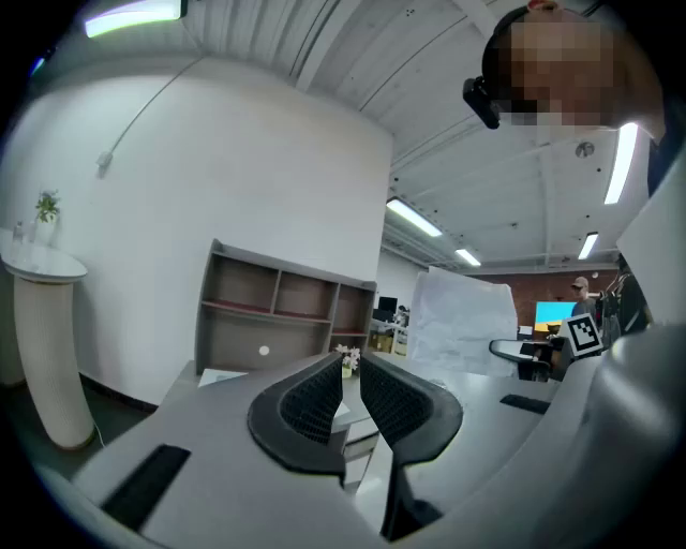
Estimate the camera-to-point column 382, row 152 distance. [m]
1.24

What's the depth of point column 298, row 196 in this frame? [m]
0.89

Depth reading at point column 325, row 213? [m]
0.97

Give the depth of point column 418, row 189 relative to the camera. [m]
2.06

